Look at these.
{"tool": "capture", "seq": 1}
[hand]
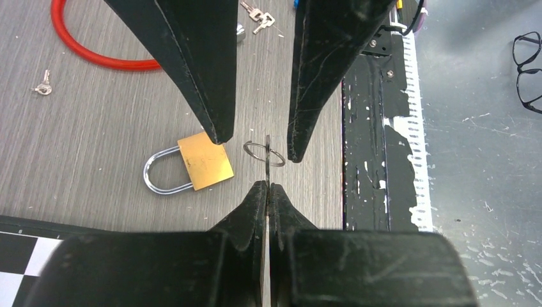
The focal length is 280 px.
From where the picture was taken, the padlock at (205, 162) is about 0.33 metres away.
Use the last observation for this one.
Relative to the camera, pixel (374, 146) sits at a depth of 0.40 metres.
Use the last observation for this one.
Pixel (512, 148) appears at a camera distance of 0.44 metres.
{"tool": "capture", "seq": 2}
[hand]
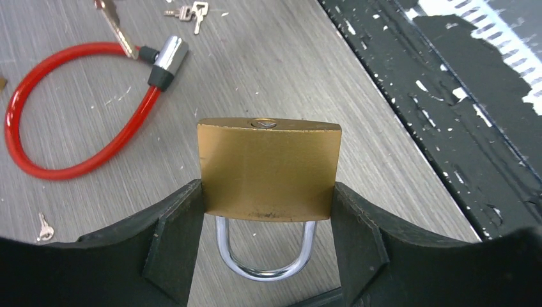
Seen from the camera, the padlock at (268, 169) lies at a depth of 0.13 metres.
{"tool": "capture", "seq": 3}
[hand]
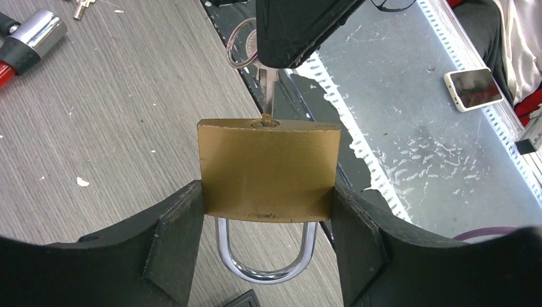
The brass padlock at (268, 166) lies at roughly 0.13 metres from the camera.
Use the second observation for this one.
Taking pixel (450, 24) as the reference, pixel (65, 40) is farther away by 0.10 metres.
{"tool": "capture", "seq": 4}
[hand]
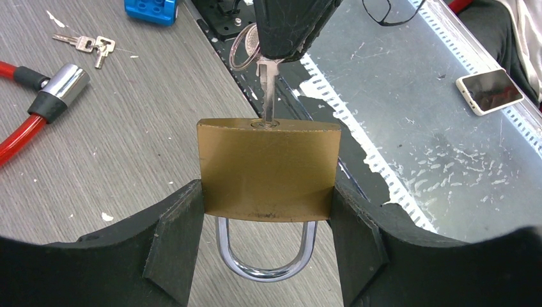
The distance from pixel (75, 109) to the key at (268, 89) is 0.25 metres.
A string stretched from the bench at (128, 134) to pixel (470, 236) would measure 0.45 metres.
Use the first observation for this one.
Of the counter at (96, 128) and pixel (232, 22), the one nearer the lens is pixel (232, 22).
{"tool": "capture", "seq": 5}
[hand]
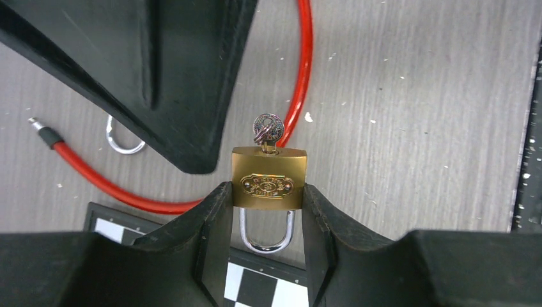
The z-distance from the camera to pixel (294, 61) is 0.29 metres.
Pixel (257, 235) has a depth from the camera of 0.29 metres.
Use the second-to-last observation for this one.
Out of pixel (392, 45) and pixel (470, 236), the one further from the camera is pixel (392, 45).
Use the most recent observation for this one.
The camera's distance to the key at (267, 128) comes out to 0.13 metres.
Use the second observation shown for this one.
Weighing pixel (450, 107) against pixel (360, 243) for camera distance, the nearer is pixel (360, 243).
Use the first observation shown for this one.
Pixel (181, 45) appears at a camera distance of 0.07 metres.
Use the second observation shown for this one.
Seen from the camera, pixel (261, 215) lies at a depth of 0.14 metres.
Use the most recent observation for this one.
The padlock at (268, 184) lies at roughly 0.14 metres from the camera.
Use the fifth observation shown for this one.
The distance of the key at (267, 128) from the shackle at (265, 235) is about 0.19 metres.
